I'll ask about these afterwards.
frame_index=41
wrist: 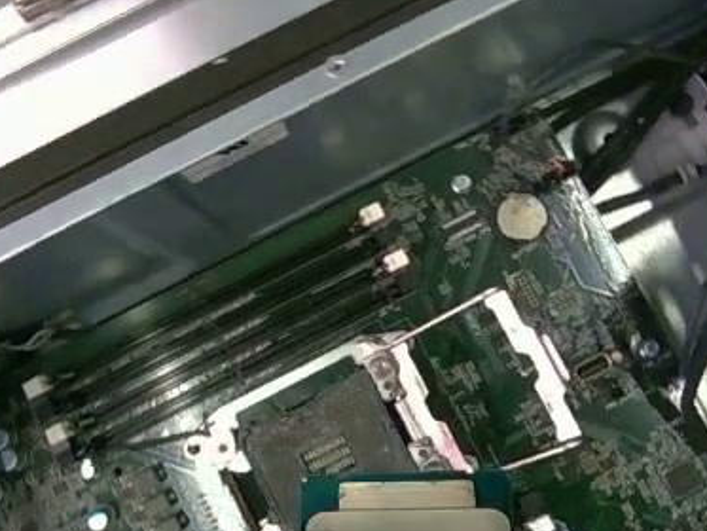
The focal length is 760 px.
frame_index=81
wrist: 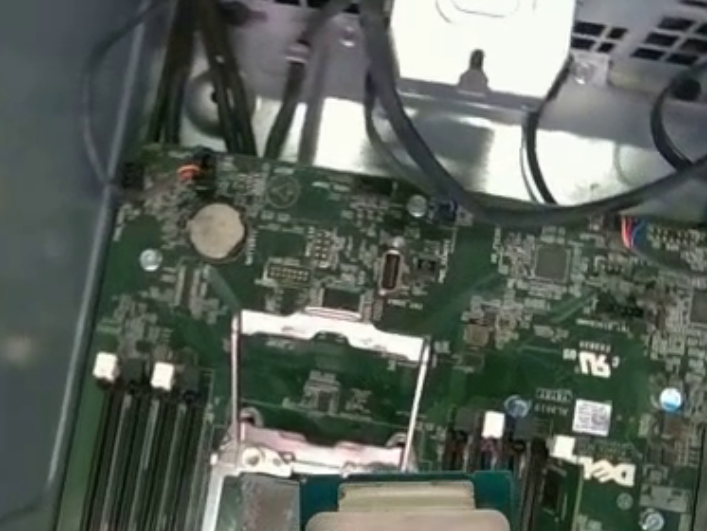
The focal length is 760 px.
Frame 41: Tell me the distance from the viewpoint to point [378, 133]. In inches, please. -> 10
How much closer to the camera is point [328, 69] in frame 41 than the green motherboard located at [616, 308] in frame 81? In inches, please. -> 4
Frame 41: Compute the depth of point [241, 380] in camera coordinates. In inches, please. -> 12
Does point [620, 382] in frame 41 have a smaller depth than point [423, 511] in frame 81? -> no
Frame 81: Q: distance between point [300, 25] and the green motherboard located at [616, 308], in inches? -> 7
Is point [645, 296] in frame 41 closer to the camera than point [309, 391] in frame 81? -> no
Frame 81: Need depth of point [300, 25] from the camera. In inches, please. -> 12
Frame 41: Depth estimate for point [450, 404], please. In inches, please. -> 12
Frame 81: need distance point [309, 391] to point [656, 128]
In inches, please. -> 6
